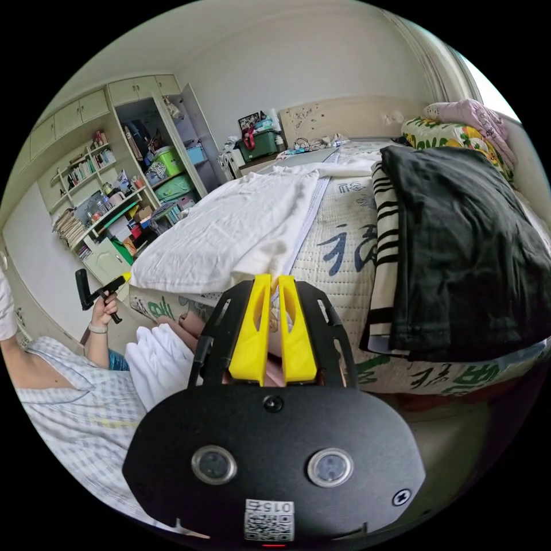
depth to the spot at pixel column 374, row 252 ... 0.214 m
the spot at pixel column 381, row 231 range from camera ... 0.197 m
more remote of the spot at pixel column 240, row 172 and the spot at pixel column 160, row 294 ... the spot at pixel column 240, row 172
camera range to the spot at pixel column 140, row 206 ... 2.060 m
depth reading for the spot at pixel column 322, row 267 ... 0.236 m
the spot at pixel column 374, row 252–the spot at pixel column 381, row 231 distance ... 0.033 m
depth to the spot at pixel column 170, row 185 ... 2.190 m
